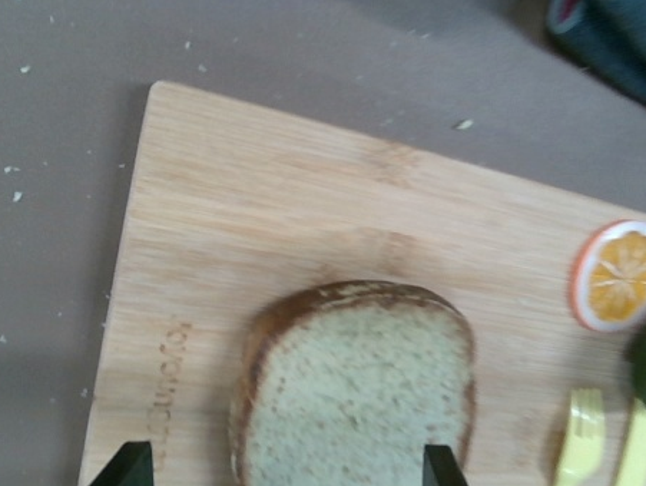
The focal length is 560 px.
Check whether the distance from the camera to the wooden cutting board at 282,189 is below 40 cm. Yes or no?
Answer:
Yes
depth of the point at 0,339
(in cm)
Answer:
21.3 cm
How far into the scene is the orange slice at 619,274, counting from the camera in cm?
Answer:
27.1 cm
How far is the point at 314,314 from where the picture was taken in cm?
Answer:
21.7 cm
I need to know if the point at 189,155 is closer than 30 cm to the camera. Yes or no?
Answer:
Yes
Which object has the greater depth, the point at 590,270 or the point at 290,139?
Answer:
The point at 590,270
